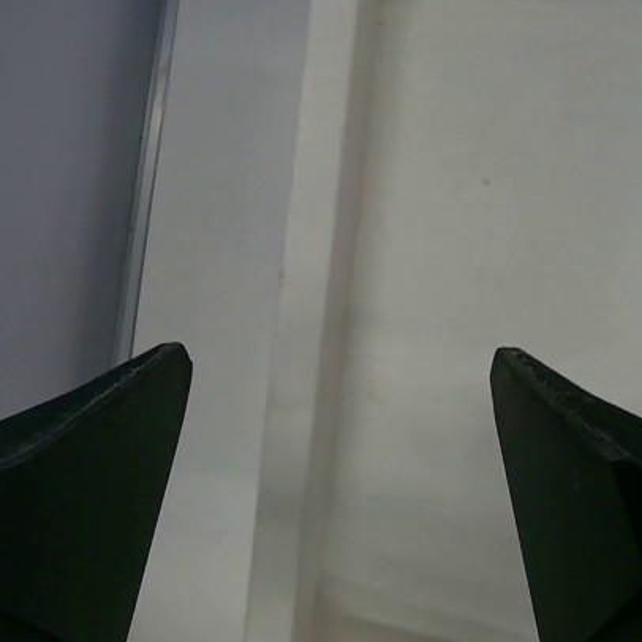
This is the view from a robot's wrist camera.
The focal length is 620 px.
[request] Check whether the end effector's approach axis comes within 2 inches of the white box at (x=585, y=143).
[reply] no
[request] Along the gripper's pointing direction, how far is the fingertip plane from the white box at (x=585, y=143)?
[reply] 8.6 centimeters
